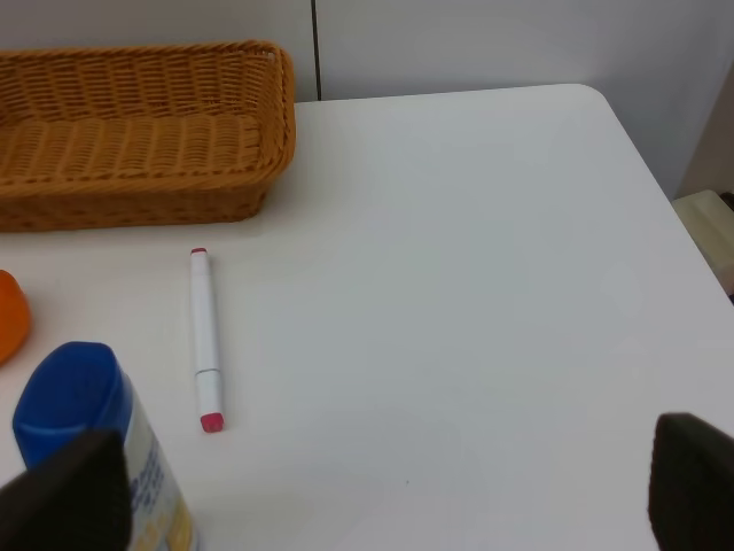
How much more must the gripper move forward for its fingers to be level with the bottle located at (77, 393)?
The bottle located at (77, 393): 11.9 centimeters.
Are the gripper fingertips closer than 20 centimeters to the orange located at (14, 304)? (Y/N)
N
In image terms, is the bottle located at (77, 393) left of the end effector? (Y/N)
Y
